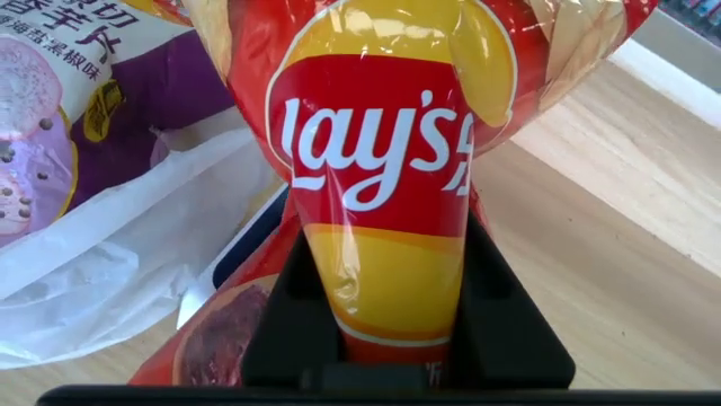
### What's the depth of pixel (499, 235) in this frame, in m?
Around 0.365 meters.

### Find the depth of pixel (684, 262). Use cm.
Around 45.0 centimeters.

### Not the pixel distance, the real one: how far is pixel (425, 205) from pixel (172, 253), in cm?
Around 16.2 centimeters.

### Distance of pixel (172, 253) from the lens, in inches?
Around 7.3 inches.

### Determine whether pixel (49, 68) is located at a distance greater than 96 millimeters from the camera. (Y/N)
Y.

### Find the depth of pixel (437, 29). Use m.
Around 0.065 meters.

